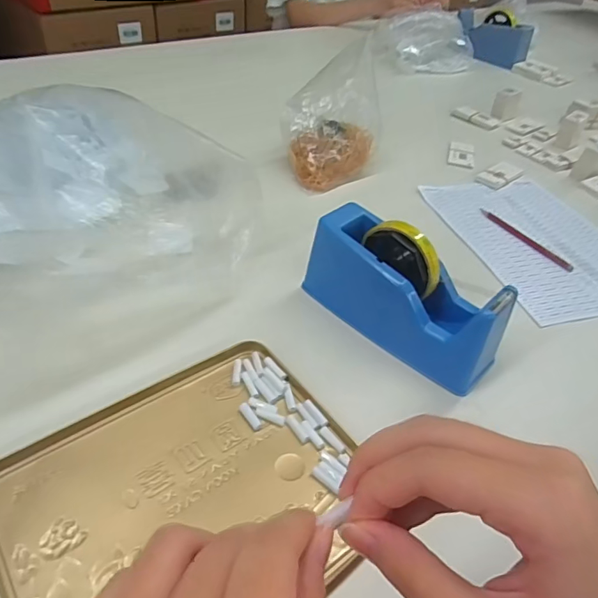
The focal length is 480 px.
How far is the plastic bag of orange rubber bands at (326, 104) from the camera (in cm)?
70.7
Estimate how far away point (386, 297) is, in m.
0.431
